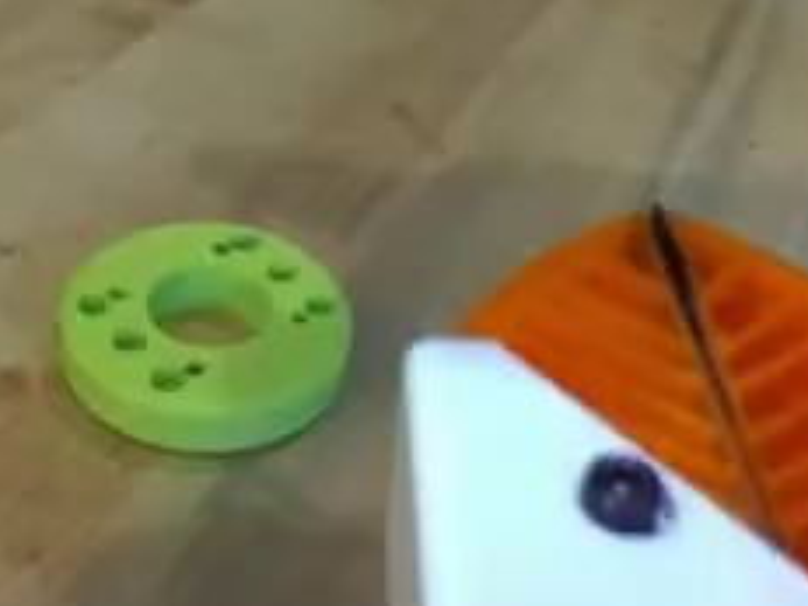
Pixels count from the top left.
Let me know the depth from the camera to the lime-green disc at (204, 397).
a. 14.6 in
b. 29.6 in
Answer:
a.
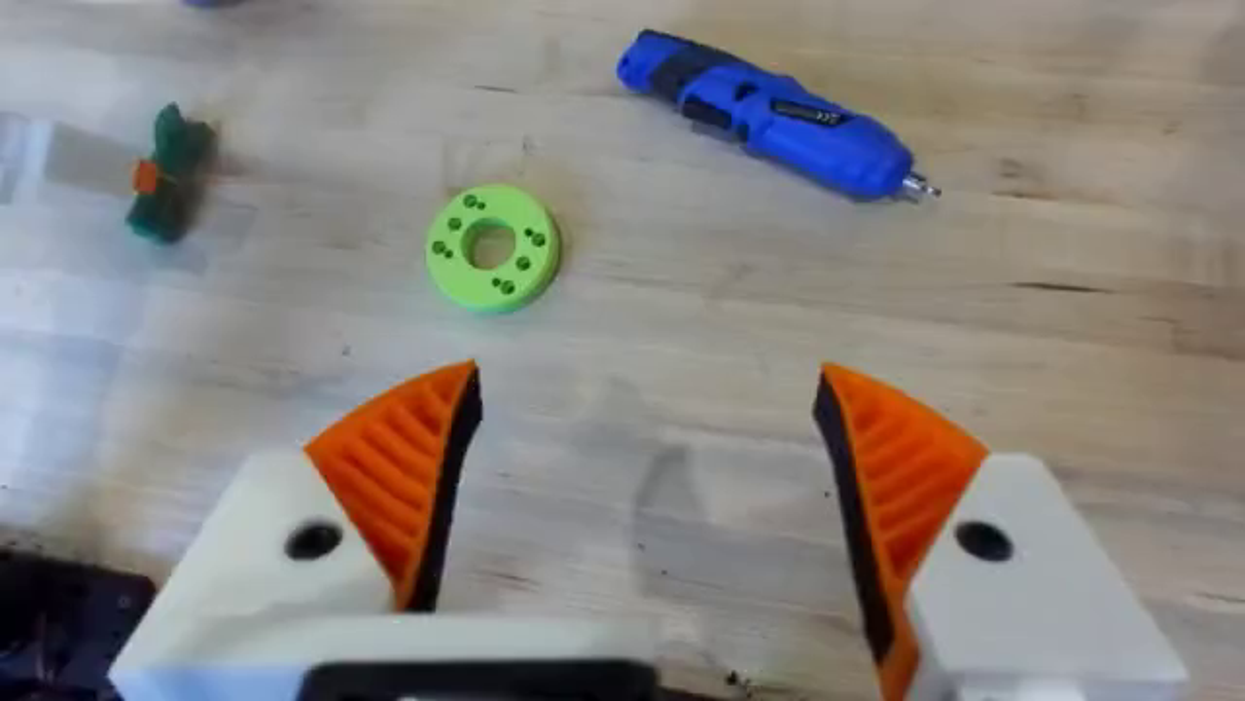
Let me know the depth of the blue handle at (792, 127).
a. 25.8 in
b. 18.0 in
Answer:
b.
